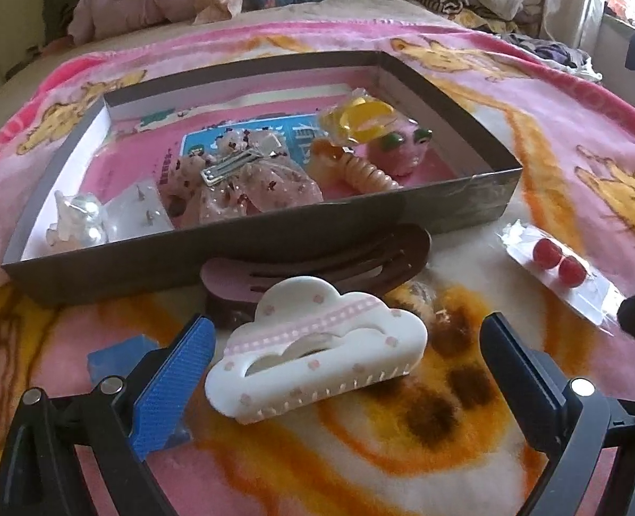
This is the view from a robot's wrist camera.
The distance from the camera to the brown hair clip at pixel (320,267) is 0.152 m.
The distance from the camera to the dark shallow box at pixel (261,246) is 0.142 m.
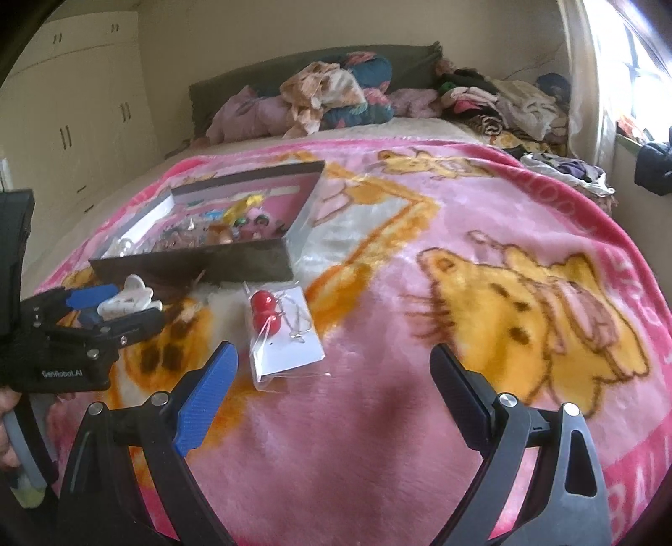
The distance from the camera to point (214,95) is 1.655 m.
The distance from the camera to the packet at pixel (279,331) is 0.146 m.
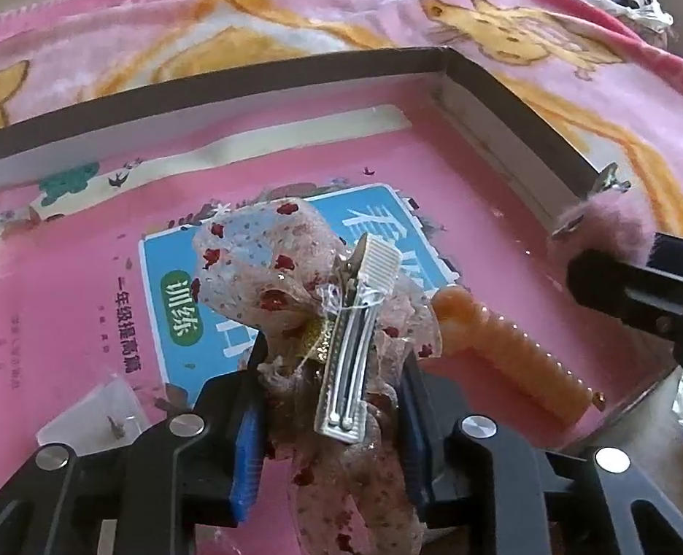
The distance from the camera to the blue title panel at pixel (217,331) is 0.163 m.
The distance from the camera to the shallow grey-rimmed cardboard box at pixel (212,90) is 0.221 m.
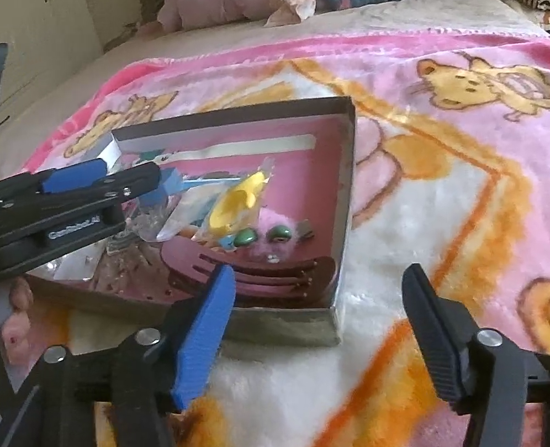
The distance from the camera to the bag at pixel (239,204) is 0.214 m.
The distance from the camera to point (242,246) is 0.202 m.
